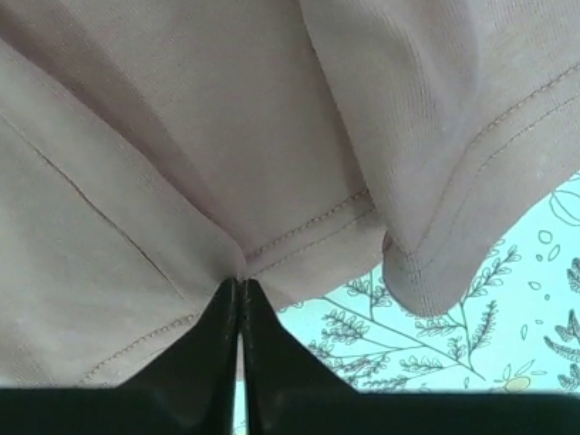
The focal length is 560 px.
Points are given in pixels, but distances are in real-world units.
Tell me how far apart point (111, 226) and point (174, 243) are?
0.053 feet

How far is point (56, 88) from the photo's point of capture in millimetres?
114

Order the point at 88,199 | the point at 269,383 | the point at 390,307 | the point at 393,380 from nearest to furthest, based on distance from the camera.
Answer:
the point at 269,383 → the point at 88,199 → the point at 390,307 → the point at 393,380

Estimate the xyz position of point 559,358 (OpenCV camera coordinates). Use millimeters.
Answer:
(100, 53, 217)

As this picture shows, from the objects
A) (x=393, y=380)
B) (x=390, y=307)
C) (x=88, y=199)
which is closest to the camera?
(x=88, y=199)

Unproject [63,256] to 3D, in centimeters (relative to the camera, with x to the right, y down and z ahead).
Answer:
(-5.9, 1.0, 14.1)

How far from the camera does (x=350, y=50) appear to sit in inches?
4.27

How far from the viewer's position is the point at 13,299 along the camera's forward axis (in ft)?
0.49

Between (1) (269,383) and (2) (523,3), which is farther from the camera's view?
(2) (523,3)

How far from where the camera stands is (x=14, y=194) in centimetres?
12.8

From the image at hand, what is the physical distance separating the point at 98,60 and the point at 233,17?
0.03 metres

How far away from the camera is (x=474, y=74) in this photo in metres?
0.12

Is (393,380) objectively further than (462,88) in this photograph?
Yes

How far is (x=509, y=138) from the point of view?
137mm

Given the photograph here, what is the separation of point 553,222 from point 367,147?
0.08m

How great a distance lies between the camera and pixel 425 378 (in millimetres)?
211

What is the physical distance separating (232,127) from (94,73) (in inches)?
1.28

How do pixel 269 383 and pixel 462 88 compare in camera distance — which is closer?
pixel 269 383

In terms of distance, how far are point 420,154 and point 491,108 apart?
26 mm

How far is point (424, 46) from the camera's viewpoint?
0.11m

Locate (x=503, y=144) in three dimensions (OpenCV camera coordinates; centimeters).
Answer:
(5.1, -1.8, 13.7)

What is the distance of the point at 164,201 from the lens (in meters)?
0.13

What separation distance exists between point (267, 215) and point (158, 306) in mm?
42
